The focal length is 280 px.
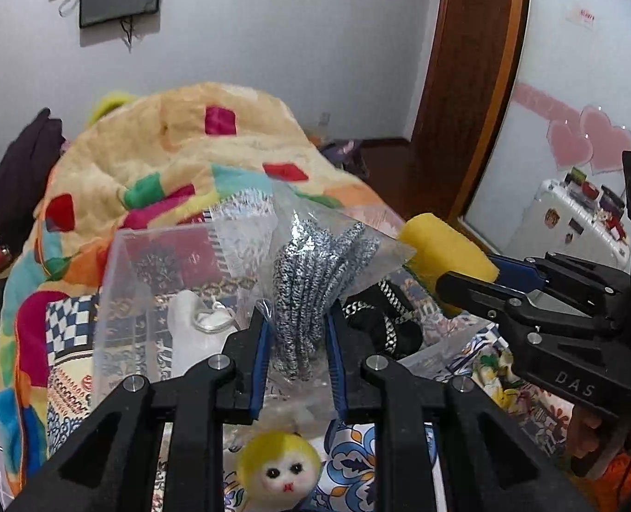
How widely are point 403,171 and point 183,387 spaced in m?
2.056

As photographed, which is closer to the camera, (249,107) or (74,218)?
(74,218)

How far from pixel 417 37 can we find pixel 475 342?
2.249m

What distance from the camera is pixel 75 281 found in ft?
1.086

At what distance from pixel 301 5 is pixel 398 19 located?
2.531 ft

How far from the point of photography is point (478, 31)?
120.1 centimetres

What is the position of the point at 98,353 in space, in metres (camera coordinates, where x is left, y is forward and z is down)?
(0.109, 0.107, 0.052)

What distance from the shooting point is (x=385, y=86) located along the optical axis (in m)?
1.774

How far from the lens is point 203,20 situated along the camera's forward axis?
3.073ft

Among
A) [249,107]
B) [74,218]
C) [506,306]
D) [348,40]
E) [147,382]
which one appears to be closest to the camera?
[147,382]

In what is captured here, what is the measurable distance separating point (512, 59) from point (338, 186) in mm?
1018

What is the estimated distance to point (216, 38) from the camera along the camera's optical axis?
3.421 feet

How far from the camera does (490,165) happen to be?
1.091m

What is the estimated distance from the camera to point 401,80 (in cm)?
179.9

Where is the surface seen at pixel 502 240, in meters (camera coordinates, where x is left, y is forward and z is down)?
(-0.895, 1.141, -0.060)

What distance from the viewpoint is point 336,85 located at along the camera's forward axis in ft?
5.219

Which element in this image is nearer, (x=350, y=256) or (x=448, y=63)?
(x=350, y=256)

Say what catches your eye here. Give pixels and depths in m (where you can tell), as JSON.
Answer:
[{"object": "clear bin", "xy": [133, 308]}, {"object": "bagged grey cloth", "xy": [318, 271], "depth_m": 0.108}]
